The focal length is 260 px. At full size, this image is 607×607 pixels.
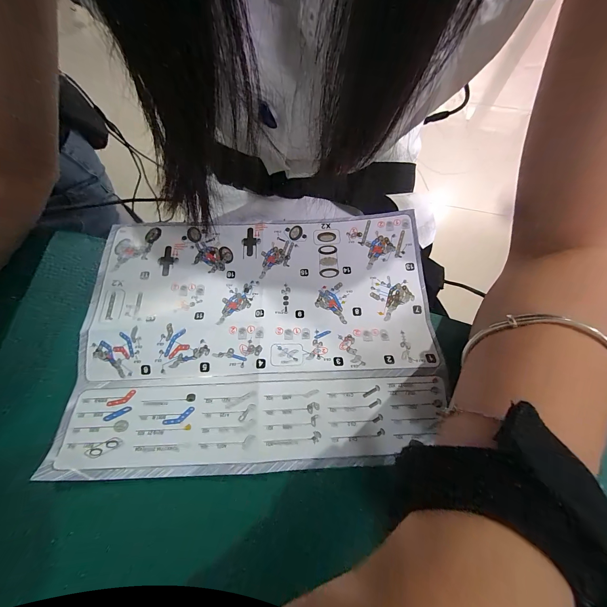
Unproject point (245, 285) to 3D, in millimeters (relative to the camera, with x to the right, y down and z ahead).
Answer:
(-42, -13, 187)

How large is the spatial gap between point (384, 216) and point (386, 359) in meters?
0.110

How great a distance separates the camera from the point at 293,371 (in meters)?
0.157

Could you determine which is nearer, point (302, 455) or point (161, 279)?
point (302, 455)

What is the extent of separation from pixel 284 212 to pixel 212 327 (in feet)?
0.513

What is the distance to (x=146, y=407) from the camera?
0.501ft

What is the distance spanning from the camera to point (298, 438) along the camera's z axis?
147mm

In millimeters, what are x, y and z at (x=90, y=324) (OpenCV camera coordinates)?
(-139, 14, 169)

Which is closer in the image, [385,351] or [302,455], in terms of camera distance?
[302,455]

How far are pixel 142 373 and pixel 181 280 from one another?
66 millimetres

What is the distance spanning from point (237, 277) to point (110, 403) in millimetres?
110

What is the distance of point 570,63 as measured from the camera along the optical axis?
0.426 ft

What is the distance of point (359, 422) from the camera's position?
15.1 cm

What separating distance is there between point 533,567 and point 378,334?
0.115 meters

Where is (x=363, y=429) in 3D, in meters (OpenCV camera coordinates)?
(0.035, 0.073, 0.149)

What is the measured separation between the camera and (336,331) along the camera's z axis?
0.564 ft

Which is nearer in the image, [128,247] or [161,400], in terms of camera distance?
[161,400]

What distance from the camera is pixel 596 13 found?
0.382 ft

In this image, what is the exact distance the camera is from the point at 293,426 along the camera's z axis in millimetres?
148

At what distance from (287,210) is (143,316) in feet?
0.562

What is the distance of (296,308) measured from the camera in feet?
0.593
